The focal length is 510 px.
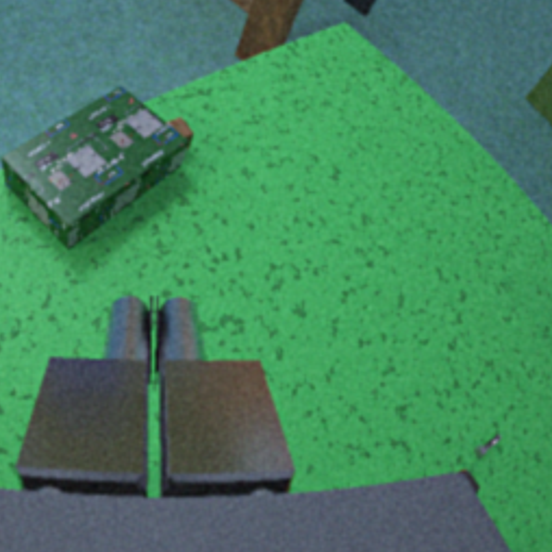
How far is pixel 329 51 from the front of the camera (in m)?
0.580

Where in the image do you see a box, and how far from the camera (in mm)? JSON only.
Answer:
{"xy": [94, 164], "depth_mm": 354}

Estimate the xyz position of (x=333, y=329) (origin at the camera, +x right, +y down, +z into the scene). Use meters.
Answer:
(0.046, 0.042, 0.406)

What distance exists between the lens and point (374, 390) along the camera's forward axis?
395 millimetres

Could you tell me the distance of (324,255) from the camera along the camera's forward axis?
1.427 ft

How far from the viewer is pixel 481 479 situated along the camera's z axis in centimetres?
39.5

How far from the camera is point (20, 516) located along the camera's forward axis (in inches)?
2.50

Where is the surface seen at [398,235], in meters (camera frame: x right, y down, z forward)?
(0.116, -0.036, 0.476)

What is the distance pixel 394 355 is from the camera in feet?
1.364

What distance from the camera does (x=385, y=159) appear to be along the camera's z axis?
1.703 ft

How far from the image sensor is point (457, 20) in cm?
238.4
